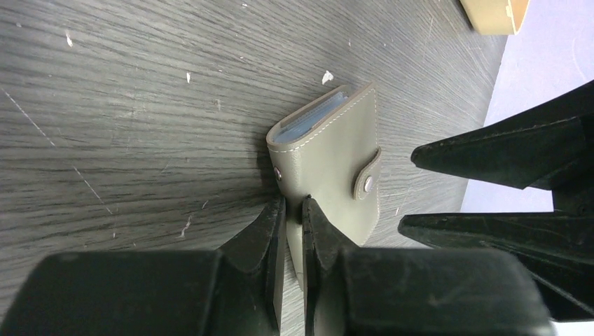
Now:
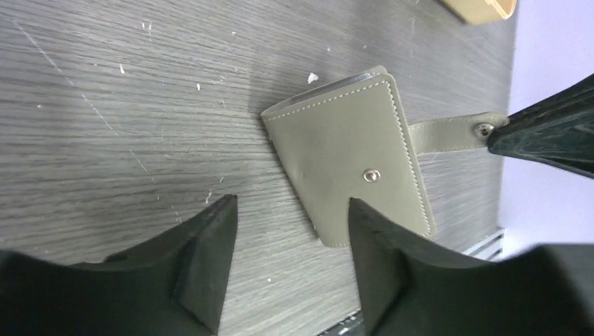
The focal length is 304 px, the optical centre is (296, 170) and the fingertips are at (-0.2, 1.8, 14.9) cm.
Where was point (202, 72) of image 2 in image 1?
[196, 57]
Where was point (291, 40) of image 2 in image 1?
[312, 27]
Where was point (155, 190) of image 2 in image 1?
[111, 225]
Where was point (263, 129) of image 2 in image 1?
[263, 143]
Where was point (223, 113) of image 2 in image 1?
[218, 117]
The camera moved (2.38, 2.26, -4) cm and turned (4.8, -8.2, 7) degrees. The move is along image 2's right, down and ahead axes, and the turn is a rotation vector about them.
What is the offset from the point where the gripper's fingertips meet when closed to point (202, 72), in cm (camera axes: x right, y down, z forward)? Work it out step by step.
Same point in image 1: (196, 57)
Lens distortion: small
Corrected for the turn = (196, 57) rotated by (-4.8, 8.2, -7) degrees = (234, 98)
Disparity in x = 234 - 202 = 32 px
Pixels from centre = 234 - 296 = -62 px
Depth = (focal length × move right - pixels from centre × move ahead) / disparity = (304 × 2.38 - (-62) × (-4)) / 32 = (723.52 - 248) / 32 = 475.52 / 32 = 14.9 cm
Right of the camera = (x - centre x) × depth / focal length = (202 - 296) × 14.9 / 304 = -4.6 cm
Down from the camera = (y - centre y) × depth / focal length = (72 - 170) × 14.9 / 304 = -4.8 cm
From the fingertips = (right, down, depth) - fingertips = (-4.6, -4.8, 14.9) - (-0.2, 1.8, 14.9) = (-4.4, -6.6, 0.0) cm
Between the fingers? no
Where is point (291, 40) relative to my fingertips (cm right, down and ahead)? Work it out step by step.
Same point in image 1: (312, 27)
Lens distortion: small
Corrected for the turn = (312, 27) rotated by (-4.8, 8.2, -7) degrees = (339, 52)
Disparity in x = 339 - 291 = 48 px
Pixels from centre = 339 - 296 = 43 px
Depth = (focal length × move right - pixels from centre × move ahead) / disparity = (304 × 2.38 - 43 × (-4)) / 48 = (723.52 - (-172)) / 48 = 895.52 / 48 = 18.7 cm
Right of the camera = (x - centre x) × depth / focal length = (291 - 296) × 18.7 / 304 = -0.3 cm
Down from the camera = (y - centre y) × depth / focal length = (40 - 170) × 18.7 / 304 = -8.0 cm
From the fingertips = (right, down, depth) - fingertips = (-0.3, -8.0, 18.7) - (-0.2, 1.8, 14.9) = (-0.1, -9.8, 3.8) cm
Between the fingers? no
